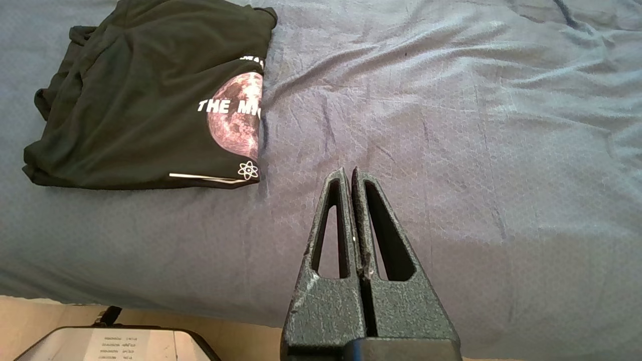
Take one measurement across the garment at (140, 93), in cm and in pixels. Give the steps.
True span ≈ 26.4 cm
Endpoints: (48, 87), (261, 101)
Span in pixels = √((261 - 48)² + (101 - 87)²) = 213 px
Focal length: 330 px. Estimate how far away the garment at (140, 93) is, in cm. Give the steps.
Distance from the camera = focal length · true span / span in pixels = 330 · 26.4 / 213 = 40.9 cm
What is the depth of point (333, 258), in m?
0.332
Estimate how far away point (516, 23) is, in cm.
46.1
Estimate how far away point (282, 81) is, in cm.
41.8
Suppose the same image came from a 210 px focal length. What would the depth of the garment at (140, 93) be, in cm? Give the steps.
Distance from the camera = focal length · true span / span in pixels = 210 · 26.4 / 213 = 26.0 cm
